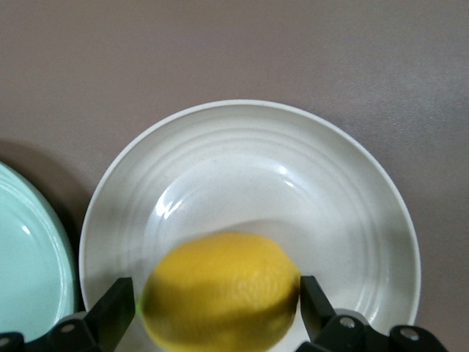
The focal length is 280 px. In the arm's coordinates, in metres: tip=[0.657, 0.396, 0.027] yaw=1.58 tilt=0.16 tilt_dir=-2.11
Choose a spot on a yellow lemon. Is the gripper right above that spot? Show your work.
Yellow lemon: at (220, 294)
Going straight down, the gripper lands at: (217, 280)
Offset right in the picture ~ 0.008 m
Offset up in the picture ~ 0.007 m (measured in the arm's xy plane; from this camera angle, the point appears below the landing spot)
Picture right, in the arm's axes = (cos(yaw), sin(yaw)) = (cos(1.58), sin(1.58)) = (-0.009, 1.000)
Picture up, in the arm's axes = (-sin(yaw), cos(yaw)) = (-1.000, -0.009)
Move = offset right * picture right + offset up * picture up = 0.008 * (-0.009, 1.000) + 0.007 * (-1.000, -0.009) = (-0.007, 0.008) m
Target = tip + move = (0.657, 0.396) + (-0.007, 0.008) = (0.650, 0.404) m
Length of the move = sqrt((-0.007)**2 + 0.008**2) = 0.011 m
Lined up (within 0.02 m)? 0.011 < 0.02, so yes
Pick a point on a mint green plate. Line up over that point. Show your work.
Mint green plate: at (22, 250)
Going straight down, the gripper lands at: (217, 280)
Offset right in the picture ~ -0.141 m
Offset up in the picture ~ 0.010 m
Picture right, in the arm's axes = (cos(yaw), sin(yaw)) = (cos(1.58), sin(1.58)) = (-0.009, 1.000)
Picture up, in the arm's axes = (-sin(yaw), cos(yaw)) = (-1.000, -0.009)
Move = offset right * picture right + offset up * picture up = -0.141 * (-0.009, 1.000) + 0.010 * (-1.000, -0.009) = (-0.009, -0.141) m
Target = tip + move = (0.657, 0.396) + (-0.009, -0.141) = (0.648, 0.255) m
Length of the move = sqrt((-0.009)**2 + (-0.141)**2) = 0.141 m
Lined up to begin with (within 0.02 m)? 0.141 >= 0.02, so no
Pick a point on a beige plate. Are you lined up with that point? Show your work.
Beige plate: at (293, 169)
Going straight down, the gripper lands at: (217, 280)
Offset right in the picture ~ 0.045 m
Offset up in the picture ~ 0.064 m
Picture right, in the arm's axes = (cos(yaw), sin(yaw)) = (cos(1.58), sin(1.58)) = (-0.009, 1.000)
Picture up, in the arm's axes = (-sin(yaw), cos(yaw)) = (-1.000, -0.009)
Move = offset right * picture right + offset up * picture up = 0.045 * (-0.009, 1.000) + 0.064 * (-1.000, -0.009) = (-0.064, 0.044) m
Target = tip + move = (0.657, 0.396) + (-0.064, 0.044) = (0.593, 0.440) m
Length of the move = sqrt((-0.064)**2 + 0.044**2) = 0.078 m
Lined up (within 0.02 m)? 0.078 >= 0.02, so no
